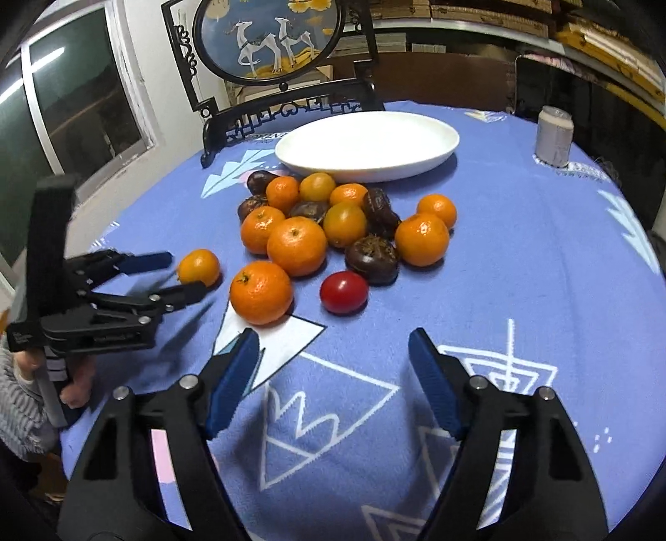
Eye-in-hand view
**Question:** For a 1.7 inches opening, is the red cherry tomato at (343, 294) narrow enough?
**Answer:** yes

**Question:** So which is further, the white plate at (373, 145) or the red cherry tomato at (343, 294)? Reply in plain English.
**Answer:** It's the white plate.

**Question:** distance camera the orange at (260, 291)
Reply in plain English.
**Answer:** The depth is 6.1 inches.

